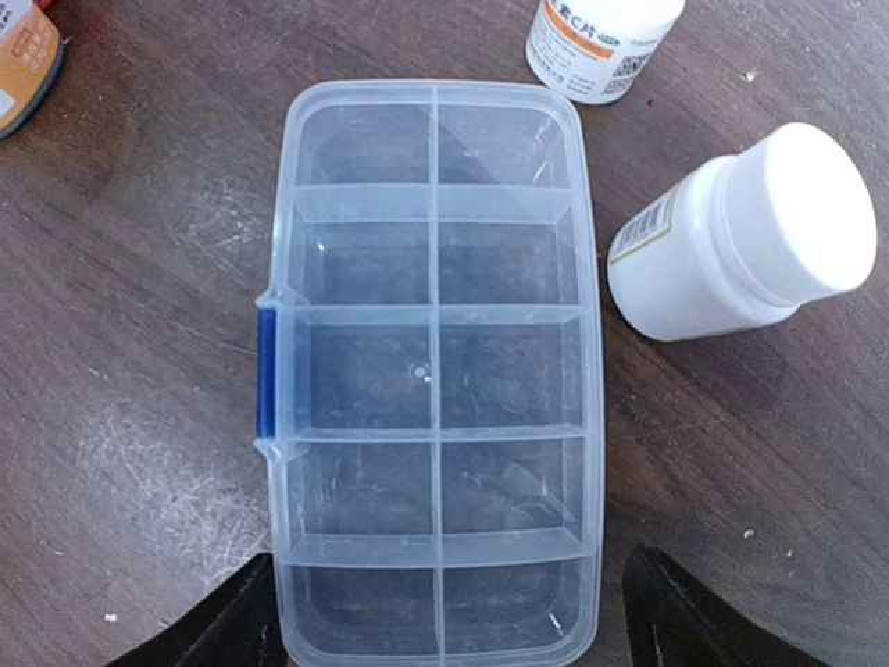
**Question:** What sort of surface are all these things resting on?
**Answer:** They're on a dark brown surface with a wood grain.

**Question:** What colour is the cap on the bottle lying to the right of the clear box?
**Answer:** White

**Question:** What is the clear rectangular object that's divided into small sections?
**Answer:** A plastic compartment box

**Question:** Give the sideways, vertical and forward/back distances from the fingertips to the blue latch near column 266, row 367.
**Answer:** Left by 3.7 centimeters, then up by 4.7 centimeters, then forward by 1.1 centimeters

